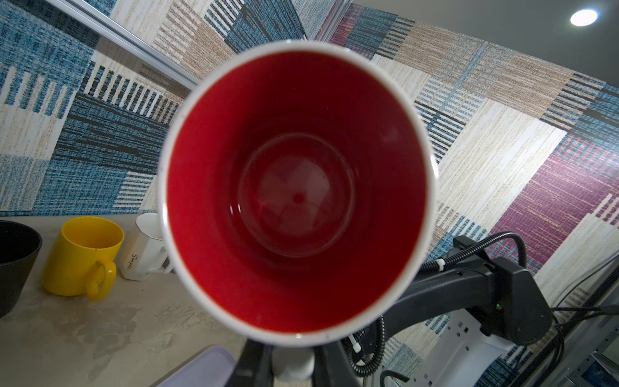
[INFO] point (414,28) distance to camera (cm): 72
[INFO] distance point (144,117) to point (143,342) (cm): 45
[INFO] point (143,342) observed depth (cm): 36
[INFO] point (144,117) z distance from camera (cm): 53
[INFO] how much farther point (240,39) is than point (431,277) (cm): 31
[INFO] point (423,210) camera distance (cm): 7
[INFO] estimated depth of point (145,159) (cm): 58
